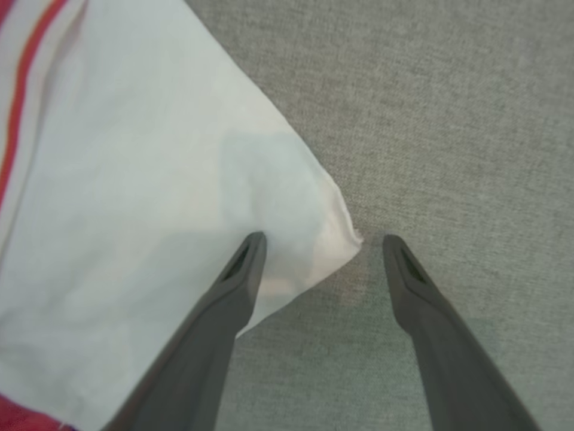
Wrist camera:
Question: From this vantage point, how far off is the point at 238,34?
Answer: 9.6 centimeters.

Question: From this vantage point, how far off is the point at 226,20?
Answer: 9.5 centimeters.

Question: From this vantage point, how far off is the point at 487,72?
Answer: 9.7 centimeters.

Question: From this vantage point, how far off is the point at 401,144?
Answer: 10.1 centimeters.

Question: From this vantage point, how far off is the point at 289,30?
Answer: 9.6 centimeters.

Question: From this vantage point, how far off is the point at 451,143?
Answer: 10.1 centimeters.

